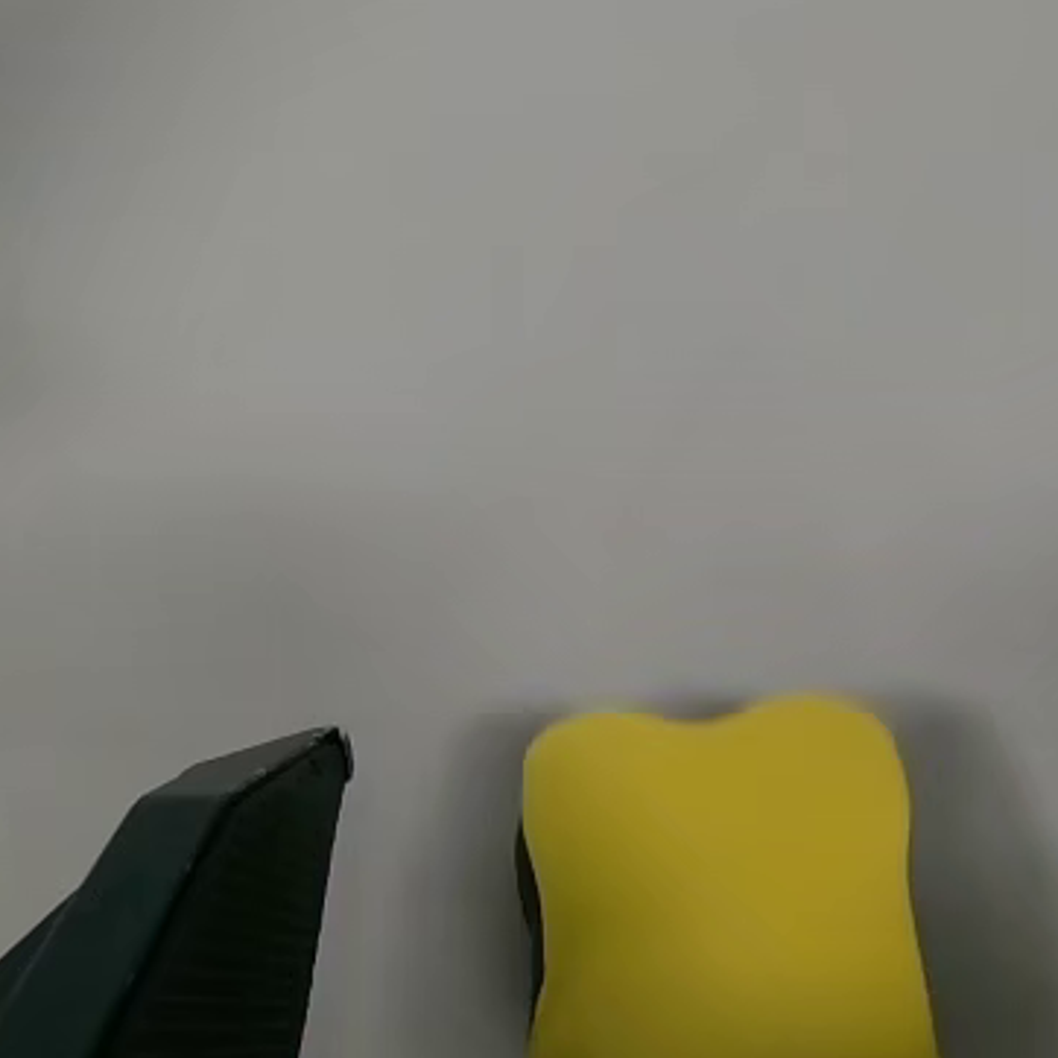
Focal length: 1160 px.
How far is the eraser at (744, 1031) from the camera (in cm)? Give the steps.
Real size: about 3.4 cm
Opposite edges: (531, 1033), (934, 1031)
Size in the image = sqrt((934 - 531)^2 + (1033 - 1031)^2) = 403 px
Depth = focal length * real size / size in the image = 1160 * 3.4 / 403 = 9.8 cm
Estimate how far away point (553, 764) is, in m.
0.109
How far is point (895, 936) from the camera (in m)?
0.100
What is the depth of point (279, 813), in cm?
8.4
